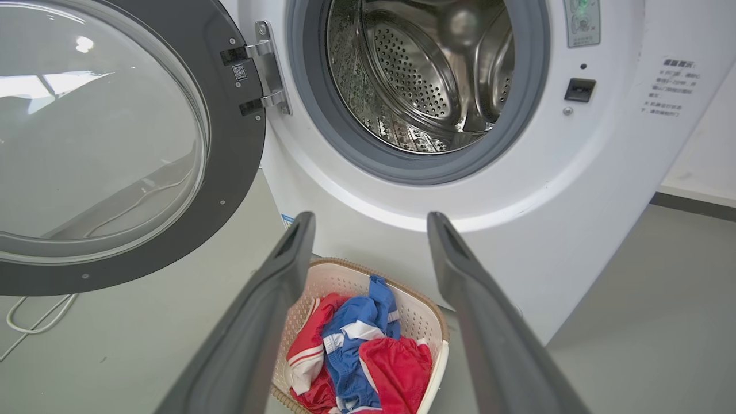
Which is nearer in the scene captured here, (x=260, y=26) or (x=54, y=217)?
(x=54, y=217)

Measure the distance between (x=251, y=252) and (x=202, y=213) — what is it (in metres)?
0.40

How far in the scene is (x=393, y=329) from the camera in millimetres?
535

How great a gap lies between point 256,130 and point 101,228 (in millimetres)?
250

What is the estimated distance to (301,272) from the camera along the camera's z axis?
0.10 metres

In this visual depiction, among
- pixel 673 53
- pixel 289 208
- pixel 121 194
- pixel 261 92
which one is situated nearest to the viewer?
pixel 673 53

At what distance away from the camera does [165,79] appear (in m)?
0.35

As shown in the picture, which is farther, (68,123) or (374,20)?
(374,20)

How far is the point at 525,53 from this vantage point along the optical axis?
11.03 inches

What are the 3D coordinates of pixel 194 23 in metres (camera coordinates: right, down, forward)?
(-0.213, -0.228, 0.348)

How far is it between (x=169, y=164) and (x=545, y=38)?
0.48 m

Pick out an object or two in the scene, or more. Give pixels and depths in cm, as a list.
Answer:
- steel drum [420, 68]: 70.7 cm
- door [230, 144]: 43.6 cm

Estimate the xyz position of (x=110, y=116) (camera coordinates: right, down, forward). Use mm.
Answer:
(-301, -105, 329)

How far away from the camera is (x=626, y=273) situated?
2.132 ft

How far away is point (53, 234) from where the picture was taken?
33.9cm

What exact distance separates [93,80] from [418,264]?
533 millimetres

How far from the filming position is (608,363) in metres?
0.51

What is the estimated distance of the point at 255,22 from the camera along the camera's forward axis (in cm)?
41.9
